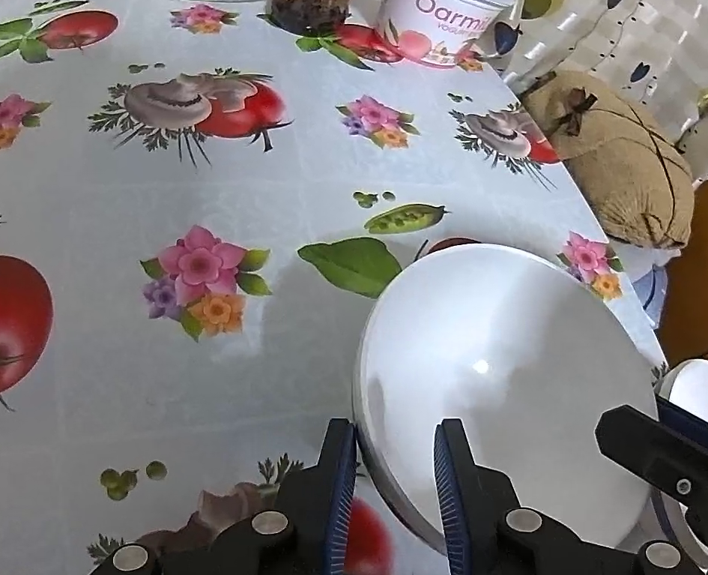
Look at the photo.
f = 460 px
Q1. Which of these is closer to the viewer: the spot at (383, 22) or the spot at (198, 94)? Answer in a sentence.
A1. Of the spot at (383, 22) and the spot at (198, 94), the lower depth value goes to the spot at (198, 94).

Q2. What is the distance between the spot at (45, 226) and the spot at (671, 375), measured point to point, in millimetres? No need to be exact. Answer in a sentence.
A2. The estimated distance from the spot at (671, 375) to the spot at (45, 226) is 304 millimetres.

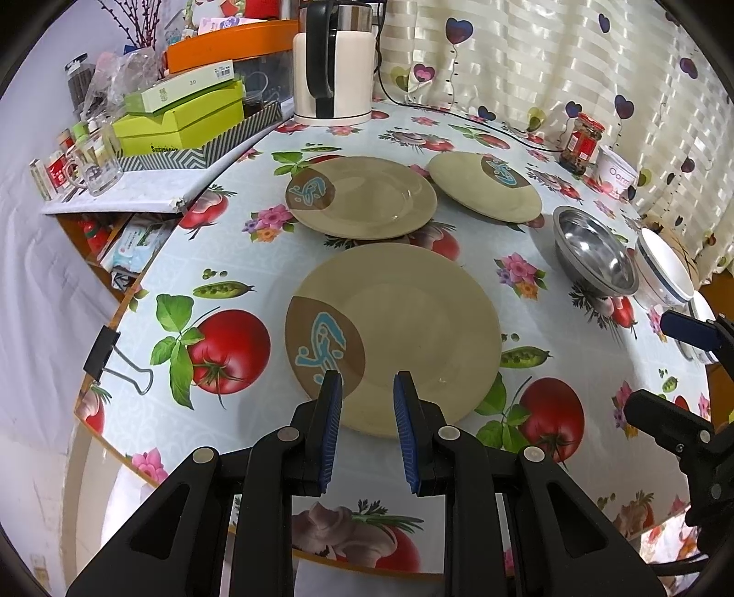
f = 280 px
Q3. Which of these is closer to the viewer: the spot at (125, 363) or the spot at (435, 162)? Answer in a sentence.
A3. Of the spot at (125, 363) and the spot at (435, 162), the lower depth value goes to the spot at (125, 363).

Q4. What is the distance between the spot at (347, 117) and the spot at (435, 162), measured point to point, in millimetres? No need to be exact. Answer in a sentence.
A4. The estimated distance from the spot at (435, 162) to the spot at (347, 117) is 202 millimetres.

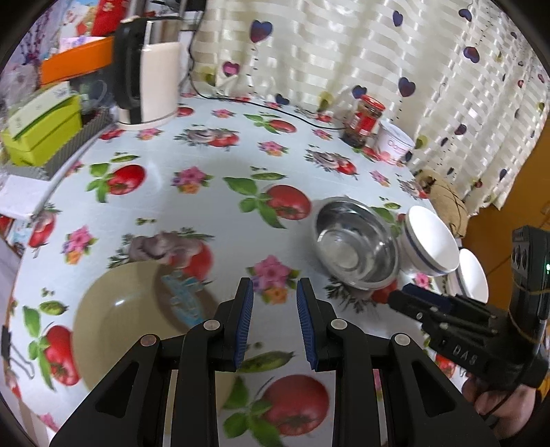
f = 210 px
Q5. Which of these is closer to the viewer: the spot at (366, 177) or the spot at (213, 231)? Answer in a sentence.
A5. Of the spot at (366, 177) and the spot at (213, 231), the lower depth value goes to the spot at (213, 231).

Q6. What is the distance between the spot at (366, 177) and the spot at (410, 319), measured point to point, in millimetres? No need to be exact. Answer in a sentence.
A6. The estimated distance from the spot at (410, 319) to the spot at (366, 177) is 291 millimetres.

